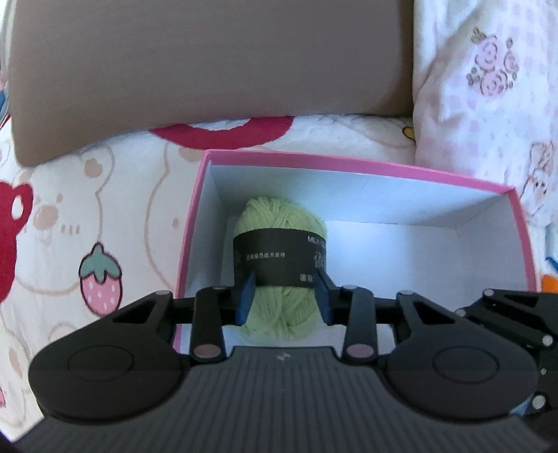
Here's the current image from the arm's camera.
From where the camera stands, is the pink box at (195, 216) or the surface at (467, 132) closer?
Answer:
pink box at (195, 216)
distance camera the floral quilt at (488, 87)
I need it in metres.
Answer:
0.185
how far is it the bed cover at (87, 227) to the floral quilt at (488, 87)
I need it in metres.
Answer:
0.471
Say the depth of the surface at (136, 386). I need it in metres.
Answer:
0.044
Has the bed cover at (87, 227) got more than 0.4 m of space between it and the camera? True or false?
Answer:
False
Check which of the surface at (370, 104) and the surface at (416, 190) is farther from the camera.
Answer:
surface at (370, 104)
How far does the camera sit from the surface at (435, 288) in metres?
Answer:
0.248
Quick sanity check: the surface at (444, 299) more than 0.1 m out from the camera? True or false?
Answer:
True
